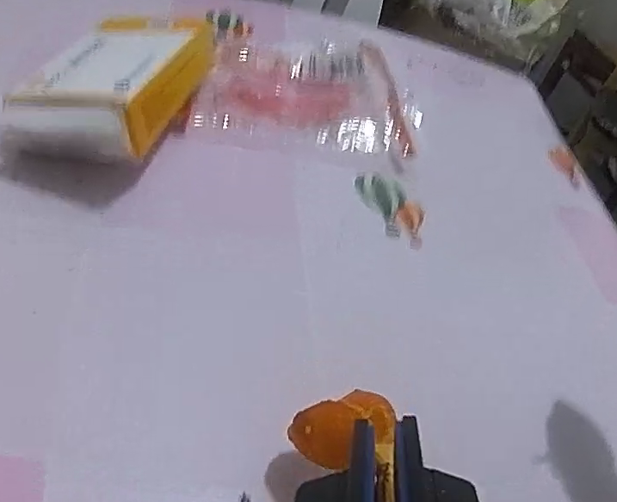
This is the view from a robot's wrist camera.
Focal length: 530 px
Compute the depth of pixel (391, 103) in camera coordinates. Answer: 322 mm
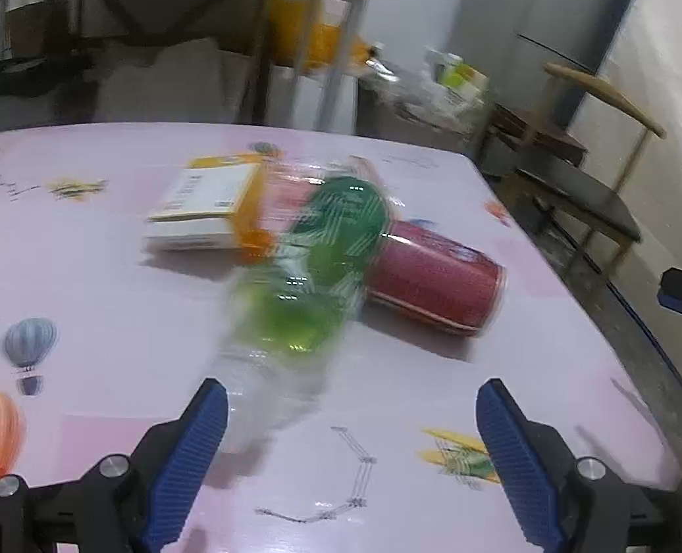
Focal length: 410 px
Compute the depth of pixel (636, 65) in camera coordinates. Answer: 1214 mm
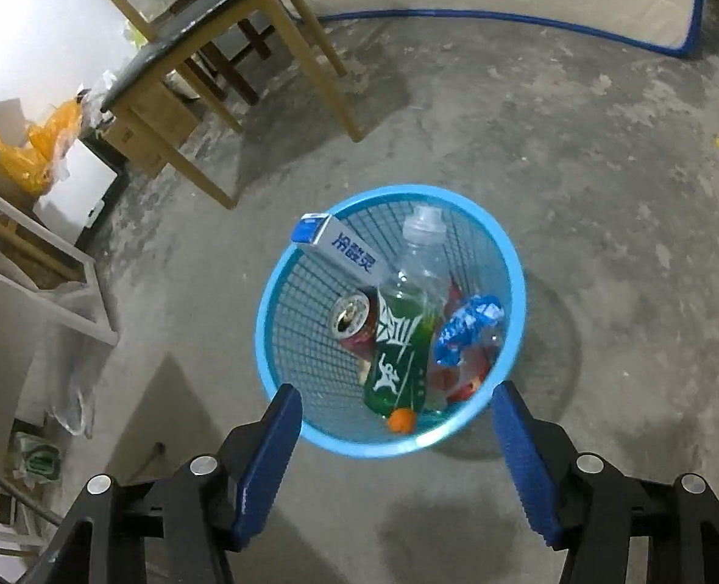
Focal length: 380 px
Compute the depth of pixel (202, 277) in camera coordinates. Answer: 789 mm
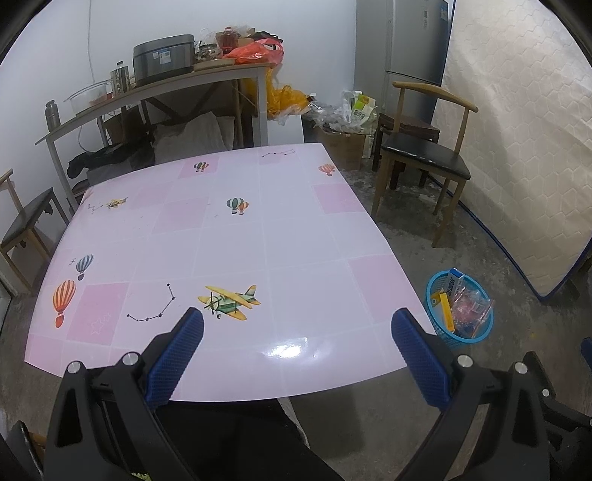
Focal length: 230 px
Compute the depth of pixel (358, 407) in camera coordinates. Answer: 525 mm
